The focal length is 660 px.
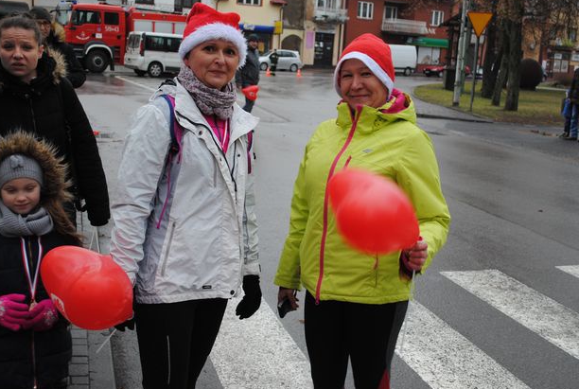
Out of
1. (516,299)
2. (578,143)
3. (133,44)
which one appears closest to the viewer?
(516,299)

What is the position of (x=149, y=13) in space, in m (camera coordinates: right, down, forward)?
(-7.43, -9.56, 34.82)

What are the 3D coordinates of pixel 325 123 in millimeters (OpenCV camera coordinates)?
(171, -332, 3077)

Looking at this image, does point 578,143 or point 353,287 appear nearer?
point 353,287

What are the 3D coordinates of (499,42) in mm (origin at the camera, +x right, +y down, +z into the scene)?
(11554, -8398, 36105)

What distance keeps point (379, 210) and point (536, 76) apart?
43.6 m

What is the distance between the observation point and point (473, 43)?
68938mm

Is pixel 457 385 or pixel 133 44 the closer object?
pixel 457 385

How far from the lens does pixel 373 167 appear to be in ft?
8.77

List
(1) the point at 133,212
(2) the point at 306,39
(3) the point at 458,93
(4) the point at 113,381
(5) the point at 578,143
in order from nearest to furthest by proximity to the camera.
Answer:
(1) the point at 133,212 → (4) the point at 113,381 → (5) the point at 578,143 → (3) the point at 458,93 → (2) the point at 306,39

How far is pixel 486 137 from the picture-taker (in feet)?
55.3

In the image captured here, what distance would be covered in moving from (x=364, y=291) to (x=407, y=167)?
55 cm

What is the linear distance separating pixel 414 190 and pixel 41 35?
2361 millimetres

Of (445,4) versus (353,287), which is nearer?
(353,287)

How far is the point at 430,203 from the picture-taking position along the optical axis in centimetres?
269

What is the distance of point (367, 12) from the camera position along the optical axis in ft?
209

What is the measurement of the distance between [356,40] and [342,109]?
327 mm

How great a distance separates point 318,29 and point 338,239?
6026 cm

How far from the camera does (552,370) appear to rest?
4323 millimetres

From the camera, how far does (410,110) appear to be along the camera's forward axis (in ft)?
9.29

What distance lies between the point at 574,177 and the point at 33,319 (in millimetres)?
10812

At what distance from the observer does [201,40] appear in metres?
2.77

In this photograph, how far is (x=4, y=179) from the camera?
9.62 feet
